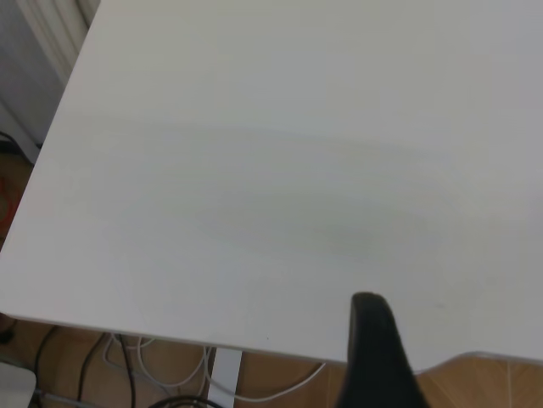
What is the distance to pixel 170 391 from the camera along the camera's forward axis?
1507 millimetres

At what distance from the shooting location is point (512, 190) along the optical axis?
513 mm

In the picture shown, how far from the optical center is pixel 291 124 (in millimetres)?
559

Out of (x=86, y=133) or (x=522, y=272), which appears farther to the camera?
(x=86, y=133)

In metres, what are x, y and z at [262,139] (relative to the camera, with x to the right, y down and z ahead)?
(-0.016, -0.075, 0.552)

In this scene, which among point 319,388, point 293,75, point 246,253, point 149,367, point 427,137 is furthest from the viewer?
point 149,367

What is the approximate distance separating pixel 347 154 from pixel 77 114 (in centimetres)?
29.8

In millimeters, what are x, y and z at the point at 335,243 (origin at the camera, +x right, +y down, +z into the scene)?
(56, 32, 495)

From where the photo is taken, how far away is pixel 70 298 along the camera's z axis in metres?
0.48

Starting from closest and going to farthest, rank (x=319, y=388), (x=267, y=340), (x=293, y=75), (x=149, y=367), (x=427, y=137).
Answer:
(x=267, y=340) < (x=427, y=137) < (x=293, y=75) < (x=319, y=388) < (x=149, y=367)

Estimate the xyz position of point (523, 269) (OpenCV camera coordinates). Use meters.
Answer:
(0.223, 0.054, 0.477)

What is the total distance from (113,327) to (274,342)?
14.4 cm

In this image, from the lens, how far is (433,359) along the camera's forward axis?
1.460 ft

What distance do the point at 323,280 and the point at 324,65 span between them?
0.837 feet

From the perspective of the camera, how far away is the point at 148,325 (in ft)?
1.53

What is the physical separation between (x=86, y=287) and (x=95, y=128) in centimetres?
18.0

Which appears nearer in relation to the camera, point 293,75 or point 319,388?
point 293,75

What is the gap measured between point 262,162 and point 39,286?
0.24 m

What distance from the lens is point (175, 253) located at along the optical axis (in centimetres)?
49.7

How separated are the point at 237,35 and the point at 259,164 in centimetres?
18.0

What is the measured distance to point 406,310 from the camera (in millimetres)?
464

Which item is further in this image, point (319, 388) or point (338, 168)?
point (319, 388)

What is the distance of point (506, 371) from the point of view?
1.42 meters
